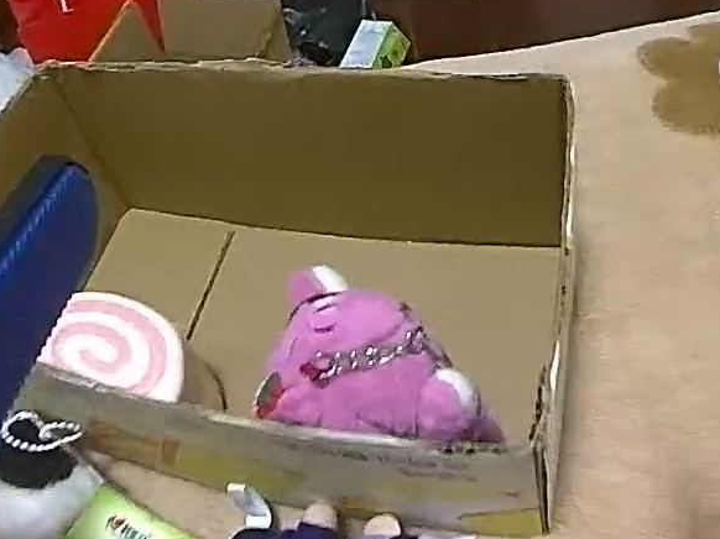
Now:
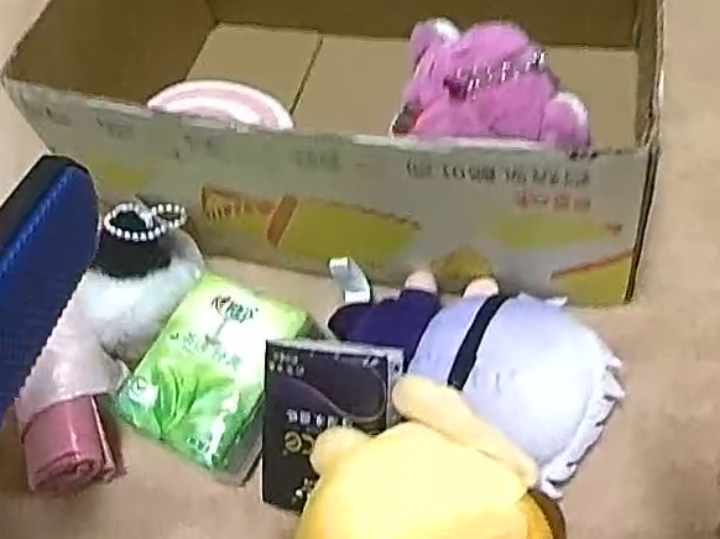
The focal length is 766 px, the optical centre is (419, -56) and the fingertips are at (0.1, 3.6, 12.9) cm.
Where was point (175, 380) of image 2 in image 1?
out of view
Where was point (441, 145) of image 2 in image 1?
[301, 433]
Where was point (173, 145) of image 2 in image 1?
[55, 387]
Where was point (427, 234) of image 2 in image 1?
[315, 482]
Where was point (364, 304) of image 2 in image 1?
[263, 531]
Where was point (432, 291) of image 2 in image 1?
[330, 526]
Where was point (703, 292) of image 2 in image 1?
[629, 523]
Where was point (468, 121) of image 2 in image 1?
[330, 409]
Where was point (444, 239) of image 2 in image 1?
[335, 487]
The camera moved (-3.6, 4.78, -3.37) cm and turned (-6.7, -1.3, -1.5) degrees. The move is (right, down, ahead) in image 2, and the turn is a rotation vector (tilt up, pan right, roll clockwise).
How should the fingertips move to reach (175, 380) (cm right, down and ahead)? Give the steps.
In image 1: out of view, so can't triangulate
Estimated depth ≈ 23.8 cm
Right of the camera ≈ -9.0 cm
Down from the camera ≈ 16.1 cm
From the fingertips = (right, down, depth) − fingertips = (-9.0, 16.1, 23.8) − (0.1, 3.6, 12.9) = (-9.1, 12.5, 10.9) cm
Would closing now pinch that exact spot? no
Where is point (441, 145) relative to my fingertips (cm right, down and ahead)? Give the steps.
In image 1: (301, 433)
Lens distortion: too large to triangulate
Estimated depth ≈ 21.5 cm
Right of the camera ≈ 0.6 cm
Down from the camera ≈ 5.8 cm
From the fingertips = (right, down, depth) − fingertips = (0.6, 5.8, 21.5) − (0.1, 3.6, 12.9) = (0.5, 2.2, 8.6) cm
Would closing now pinch that exact spot? no
